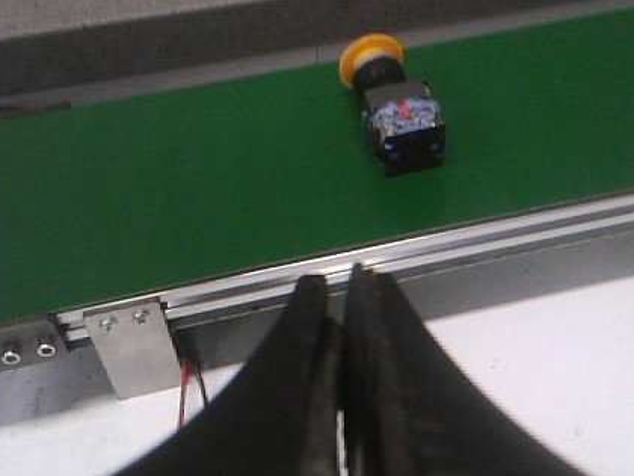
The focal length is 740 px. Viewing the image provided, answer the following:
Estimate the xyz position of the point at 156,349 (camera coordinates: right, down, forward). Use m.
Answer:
(-0.076, 0.052, 0.363)

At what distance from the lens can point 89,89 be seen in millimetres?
481

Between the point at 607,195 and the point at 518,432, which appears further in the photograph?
the point at 607,195

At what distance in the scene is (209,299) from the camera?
1.152 ft

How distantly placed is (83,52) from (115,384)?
21.1 centimetres

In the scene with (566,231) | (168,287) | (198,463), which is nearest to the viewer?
(198,463)

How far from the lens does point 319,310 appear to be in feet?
0.34

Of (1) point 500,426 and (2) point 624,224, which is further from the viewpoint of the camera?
(2) point 624,224

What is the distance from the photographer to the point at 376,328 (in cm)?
9.5

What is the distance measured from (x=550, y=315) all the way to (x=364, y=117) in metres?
0.14

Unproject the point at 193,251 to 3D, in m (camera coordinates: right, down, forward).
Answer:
(-0.058, 0.006, 0.353)

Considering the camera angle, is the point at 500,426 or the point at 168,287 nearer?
the point at 500,426

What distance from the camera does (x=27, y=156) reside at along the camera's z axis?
0.41 m

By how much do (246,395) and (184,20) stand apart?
16.35 inches

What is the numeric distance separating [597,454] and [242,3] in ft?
1.05

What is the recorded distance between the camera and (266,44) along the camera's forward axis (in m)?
0.48

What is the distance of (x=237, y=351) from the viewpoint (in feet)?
1.31

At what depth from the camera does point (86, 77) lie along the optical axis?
18.70 inches

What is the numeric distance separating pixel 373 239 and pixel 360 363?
0.821ft

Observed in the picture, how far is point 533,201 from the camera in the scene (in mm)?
356

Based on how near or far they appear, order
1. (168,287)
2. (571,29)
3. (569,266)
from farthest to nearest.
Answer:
1. (571,29)
2. (569,266)
3. (168,287)

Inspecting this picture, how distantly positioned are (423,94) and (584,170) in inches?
3.55

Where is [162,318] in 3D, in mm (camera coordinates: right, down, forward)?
(-70, 36, 347)
